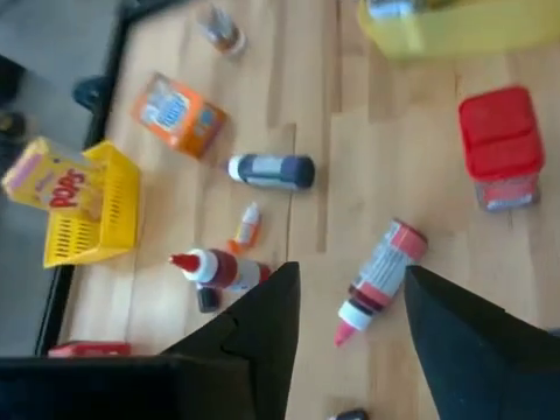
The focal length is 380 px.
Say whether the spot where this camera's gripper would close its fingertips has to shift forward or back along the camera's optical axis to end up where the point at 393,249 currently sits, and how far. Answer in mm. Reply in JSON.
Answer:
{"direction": "forward", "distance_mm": 194}

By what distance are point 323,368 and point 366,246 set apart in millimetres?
118

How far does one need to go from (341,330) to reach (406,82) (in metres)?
0.255

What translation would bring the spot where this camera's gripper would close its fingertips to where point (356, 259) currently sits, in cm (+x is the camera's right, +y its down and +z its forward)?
(5.2, 2.7, 24.6)

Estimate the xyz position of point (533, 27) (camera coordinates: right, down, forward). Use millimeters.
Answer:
(216, -156, 300)

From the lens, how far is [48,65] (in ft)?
9.465

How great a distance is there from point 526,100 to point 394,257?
0.483 ft

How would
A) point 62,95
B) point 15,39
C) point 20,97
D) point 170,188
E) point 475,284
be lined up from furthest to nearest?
1. point 15,39
2. point 20,97
3. point 62,95
4. point 170,188
5. point 475,284

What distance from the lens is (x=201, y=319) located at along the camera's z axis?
1.412ft

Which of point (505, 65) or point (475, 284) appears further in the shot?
point (505, 65)

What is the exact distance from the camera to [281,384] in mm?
83

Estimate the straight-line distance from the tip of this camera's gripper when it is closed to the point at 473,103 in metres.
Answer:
0.210

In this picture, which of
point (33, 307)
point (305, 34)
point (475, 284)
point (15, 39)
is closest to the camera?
point (475, 284)

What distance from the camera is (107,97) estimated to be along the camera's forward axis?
656 mm

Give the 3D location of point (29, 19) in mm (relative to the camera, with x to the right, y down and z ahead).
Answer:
(-2031, -1559, 3301)

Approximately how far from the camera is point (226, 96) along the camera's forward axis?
20.34 inches

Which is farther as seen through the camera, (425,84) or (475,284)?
(425,84)

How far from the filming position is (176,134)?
0.481 metres

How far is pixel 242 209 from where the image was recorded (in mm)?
445

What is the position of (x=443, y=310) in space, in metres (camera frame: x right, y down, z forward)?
(0.035, 0.021, 0.076)

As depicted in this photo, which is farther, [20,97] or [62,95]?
[20,97]

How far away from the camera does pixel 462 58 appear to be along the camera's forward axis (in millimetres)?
354

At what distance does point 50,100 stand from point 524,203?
3078 mm

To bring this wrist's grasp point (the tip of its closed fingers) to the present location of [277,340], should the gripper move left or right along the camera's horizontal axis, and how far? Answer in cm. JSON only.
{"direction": "left", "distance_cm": 2.2}

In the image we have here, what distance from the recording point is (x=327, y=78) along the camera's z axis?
43.5cm

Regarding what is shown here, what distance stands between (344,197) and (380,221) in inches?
1.83

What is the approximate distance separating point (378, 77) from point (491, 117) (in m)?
0.178
